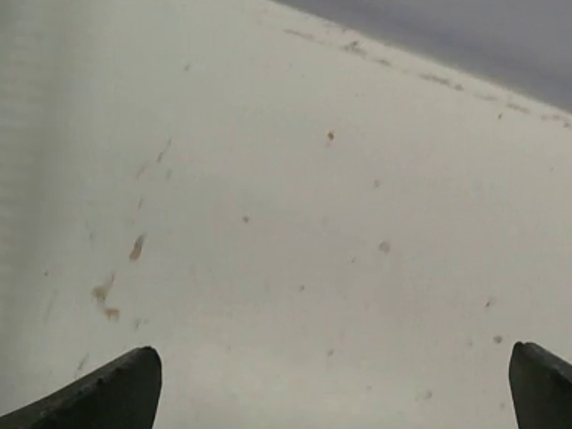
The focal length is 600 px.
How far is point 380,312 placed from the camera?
403 millimetres

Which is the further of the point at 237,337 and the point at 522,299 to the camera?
the point at 522,299

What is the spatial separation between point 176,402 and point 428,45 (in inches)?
12.58

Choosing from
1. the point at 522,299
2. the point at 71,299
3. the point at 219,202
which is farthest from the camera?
the point at 522,299

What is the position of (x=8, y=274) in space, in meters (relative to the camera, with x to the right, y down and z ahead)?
(-0.153, 0.034, 0.356)

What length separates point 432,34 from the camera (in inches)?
17.95

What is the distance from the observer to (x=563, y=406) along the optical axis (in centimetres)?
10.4

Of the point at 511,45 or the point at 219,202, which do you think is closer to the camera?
the point at 219,202

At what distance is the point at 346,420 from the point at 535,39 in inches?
12.17

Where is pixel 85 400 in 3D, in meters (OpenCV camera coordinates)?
(-0.036, 0.034, 0.111)

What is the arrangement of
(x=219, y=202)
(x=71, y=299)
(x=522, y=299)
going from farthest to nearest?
(x=522, y=299) > (x=219, y=202) > (x=71, y=299)

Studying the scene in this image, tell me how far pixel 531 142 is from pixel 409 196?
0.422 feet

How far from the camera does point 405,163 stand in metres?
0.442

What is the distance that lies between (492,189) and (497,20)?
0.409 ft

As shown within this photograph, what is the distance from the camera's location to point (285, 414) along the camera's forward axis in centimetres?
36.8

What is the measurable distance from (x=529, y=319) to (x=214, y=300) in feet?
0.770

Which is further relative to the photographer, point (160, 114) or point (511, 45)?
point (511, 45)

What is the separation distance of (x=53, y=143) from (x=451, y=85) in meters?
0.291

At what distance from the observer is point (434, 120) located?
18.09 inches

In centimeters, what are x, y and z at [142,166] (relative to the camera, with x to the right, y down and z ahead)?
(-8.8, -2.9, 39.3)

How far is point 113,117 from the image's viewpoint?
0.398 metres

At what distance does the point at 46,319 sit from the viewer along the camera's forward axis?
354 mm

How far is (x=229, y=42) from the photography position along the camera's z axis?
0.435 meters
